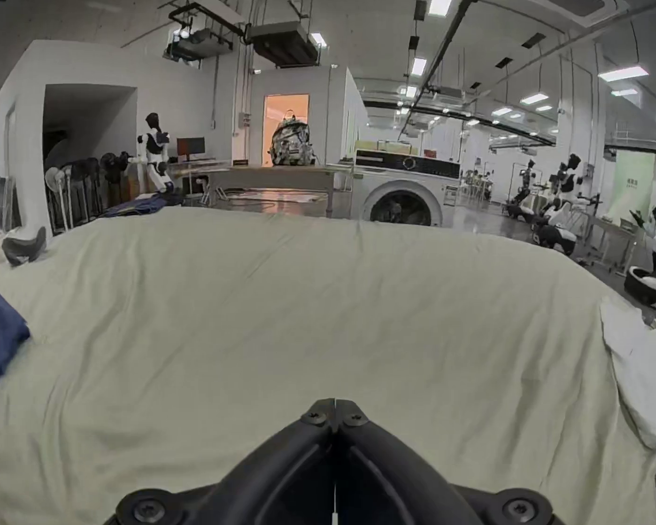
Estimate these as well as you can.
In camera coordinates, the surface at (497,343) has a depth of three hundred twenty-three millimetres.
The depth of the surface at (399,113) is six thousand nine hundred fourteen millimetres.
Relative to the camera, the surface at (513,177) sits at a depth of five thousand seven hundred three millimetres.
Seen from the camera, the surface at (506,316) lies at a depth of three hundred eighty-five millimetres.
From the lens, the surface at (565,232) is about two thousand nine hundred ninety-five millimetres away.
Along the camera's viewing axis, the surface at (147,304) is three hundred sixty-seven millimetres out.
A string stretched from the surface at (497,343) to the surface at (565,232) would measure four thousand three hundred twenty-nine millimetres.
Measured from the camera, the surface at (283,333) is three hundred thirty-nine millimetres away.
